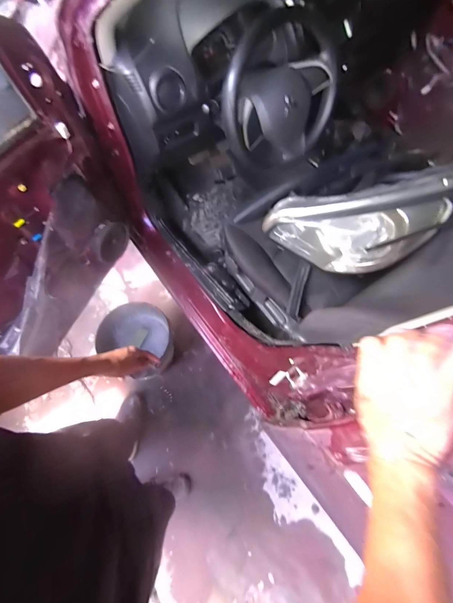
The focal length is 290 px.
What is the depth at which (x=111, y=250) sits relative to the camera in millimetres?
1090

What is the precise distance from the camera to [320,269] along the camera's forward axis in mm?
957

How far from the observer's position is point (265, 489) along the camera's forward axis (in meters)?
1.229

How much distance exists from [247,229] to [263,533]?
1.142m

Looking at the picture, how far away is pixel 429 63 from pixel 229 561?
2.168 m

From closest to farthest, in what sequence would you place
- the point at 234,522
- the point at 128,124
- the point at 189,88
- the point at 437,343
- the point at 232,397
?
the point at 437,343, the point at 189,88, the point at 128,124, the point at 234,522, the point at 232,397

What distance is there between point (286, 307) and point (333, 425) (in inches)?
21.96

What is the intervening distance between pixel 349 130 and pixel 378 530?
1.283 m

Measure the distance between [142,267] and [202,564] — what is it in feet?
4.262

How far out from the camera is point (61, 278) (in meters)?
0.936

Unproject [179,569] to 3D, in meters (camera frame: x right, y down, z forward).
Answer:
(-0.176, 0.974, 1.114)

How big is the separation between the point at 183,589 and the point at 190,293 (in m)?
1.069

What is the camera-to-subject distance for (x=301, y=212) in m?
0.892

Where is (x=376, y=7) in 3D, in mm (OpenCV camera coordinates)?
(607, -1202, 1169)

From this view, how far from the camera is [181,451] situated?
1.261 meters

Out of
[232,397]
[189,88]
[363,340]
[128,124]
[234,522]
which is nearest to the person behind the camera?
[363,340]

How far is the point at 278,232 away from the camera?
94.5 centimetres

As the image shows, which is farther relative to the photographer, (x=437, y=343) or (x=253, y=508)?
(x=253, y=508)

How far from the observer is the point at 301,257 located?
962 mm

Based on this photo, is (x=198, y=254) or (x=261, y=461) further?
(x=198, y=254)

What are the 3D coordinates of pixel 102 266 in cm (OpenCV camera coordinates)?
(-48.3, -14.1, 109.6)

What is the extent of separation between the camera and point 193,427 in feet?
4.326
